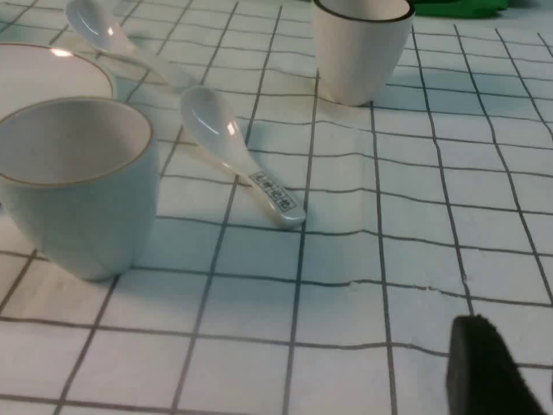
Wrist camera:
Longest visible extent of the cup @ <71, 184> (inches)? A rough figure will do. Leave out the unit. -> 4
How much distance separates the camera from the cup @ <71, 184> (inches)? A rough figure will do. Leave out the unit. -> 8
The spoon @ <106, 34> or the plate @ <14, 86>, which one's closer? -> plate
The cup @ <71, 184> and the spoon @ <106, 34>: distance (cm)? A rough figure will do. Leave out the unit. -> 32
